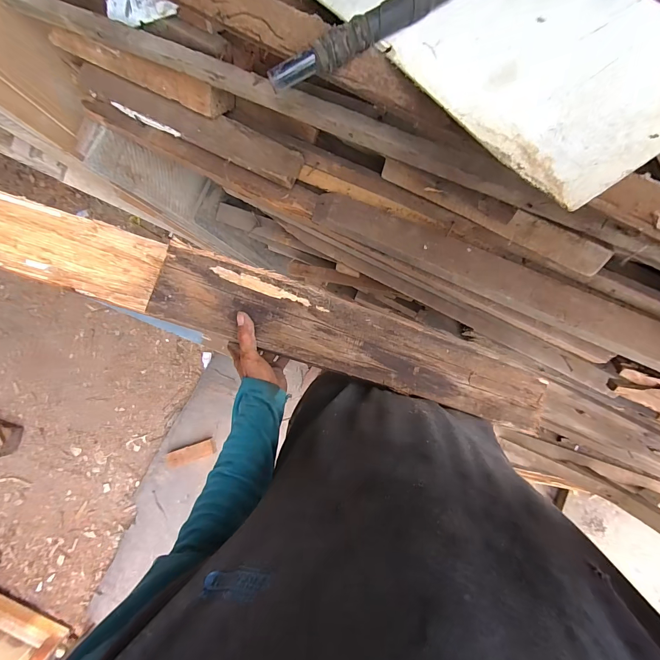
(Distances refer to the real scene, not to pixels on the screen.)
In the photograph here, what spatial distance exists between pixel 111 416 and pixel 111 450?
150mm

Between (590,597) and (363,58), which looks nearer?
(590,597)

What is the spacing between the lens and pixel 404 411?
0.41 m

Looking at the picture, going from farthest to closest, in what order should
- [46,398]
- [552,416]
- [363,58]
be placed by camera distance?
[46,398]
[552,416]
[363,58]

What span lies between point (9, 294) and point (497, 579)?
84.02 inches

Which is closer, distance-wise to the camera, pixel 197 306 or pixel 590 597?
pixel 590 597

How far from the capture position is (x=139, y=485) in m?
1.43

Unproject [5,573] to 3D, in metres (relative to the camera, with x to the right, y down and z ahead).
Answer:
(-1.412, 1.061, 1.465)

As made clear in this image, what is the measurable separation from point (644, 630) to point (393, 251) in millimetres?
506

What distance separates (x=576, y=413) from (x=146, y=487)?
164.2 cm

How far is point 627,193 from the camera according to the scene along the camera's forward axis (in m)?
0.33

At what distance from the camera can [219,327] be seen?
48.5 centimetres

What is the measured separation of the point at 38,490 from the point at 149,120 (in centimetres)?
172.2

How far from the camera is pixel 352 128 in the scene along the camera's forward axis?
0.45 meters

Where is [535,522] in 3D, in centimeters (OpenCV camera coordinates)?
(15.5, 14.5, 25.4)

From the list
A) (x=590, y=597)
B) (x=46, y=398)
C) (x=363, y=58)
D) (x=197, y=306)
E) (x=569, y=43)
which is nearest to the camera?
(x=590, y=597)

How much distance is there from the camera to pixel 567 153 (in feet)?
0.90

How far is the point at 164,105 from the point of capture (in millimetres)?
605

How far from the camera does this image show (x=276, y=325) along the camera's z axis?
50.5 centimetres

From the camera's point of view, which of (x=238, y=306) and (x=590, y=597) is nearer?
(x=590, y=597)

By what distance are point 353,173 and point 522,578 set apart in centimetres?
58.2

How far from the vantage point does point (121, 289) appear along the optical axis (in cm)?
50.2

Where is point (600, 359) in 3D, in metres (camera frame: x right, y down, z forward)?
(0.489, 0.053, 0.610)
